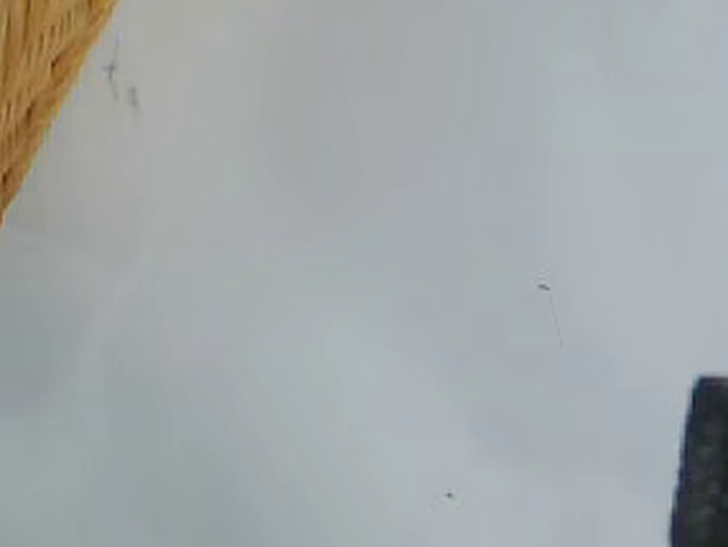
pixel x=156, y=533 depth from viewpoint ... 38 centimetres
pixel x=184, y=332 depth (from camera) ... 34 centimetres
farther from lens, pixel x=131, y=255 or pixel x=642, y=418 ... pixel x=131, y=255
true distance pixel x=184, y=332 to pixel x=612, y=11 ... 15 centimetres
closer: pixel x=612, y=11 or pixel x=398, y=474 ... pixel x=612, y=11
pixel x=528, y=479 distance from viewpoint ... 31 centimetres
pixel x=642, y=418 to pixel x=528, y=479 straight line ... 3 centimetres
